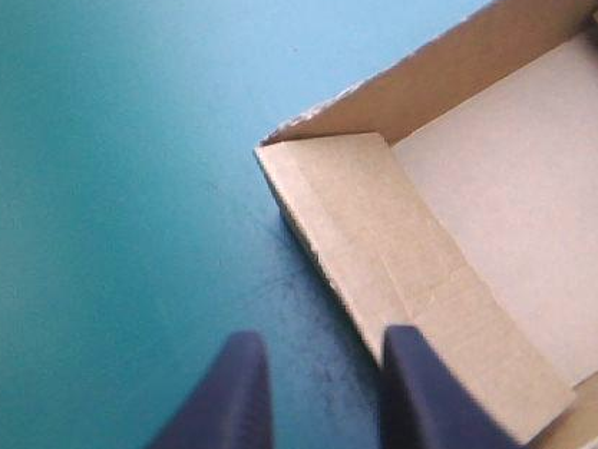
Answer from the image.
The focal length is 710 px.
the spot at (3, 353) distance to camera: 0.42 m.
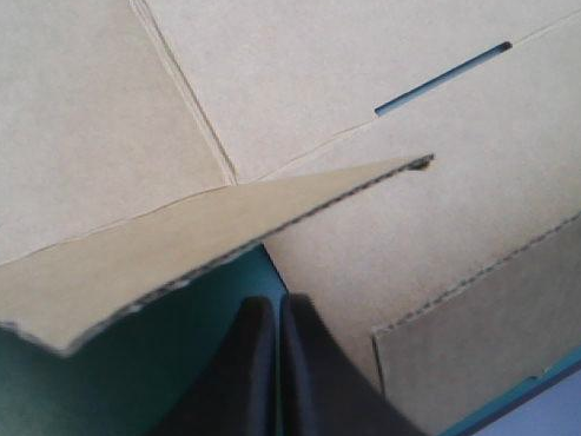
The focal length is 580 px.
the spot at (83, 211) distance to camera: 0.19 m.
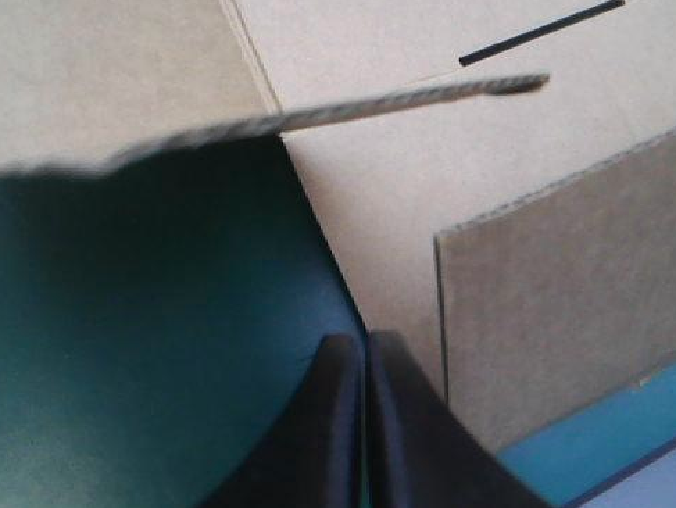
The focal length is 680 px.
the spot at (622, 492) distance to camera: 0.19 m.
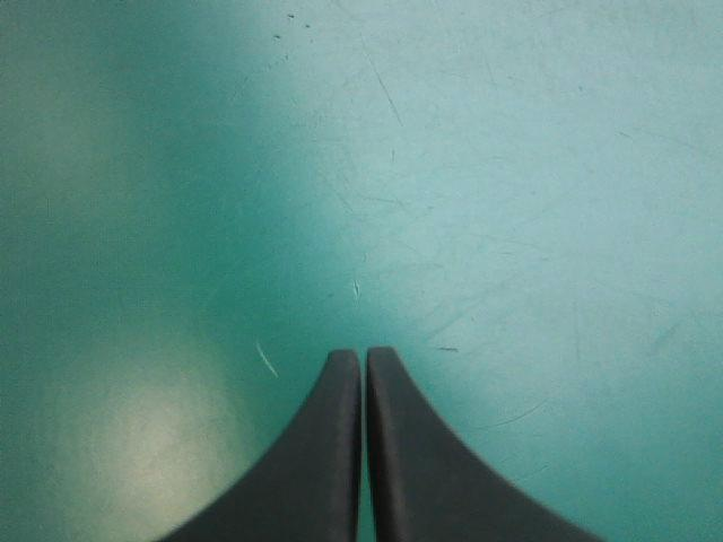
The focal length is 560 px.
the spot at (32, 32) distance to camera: 0.30 m.
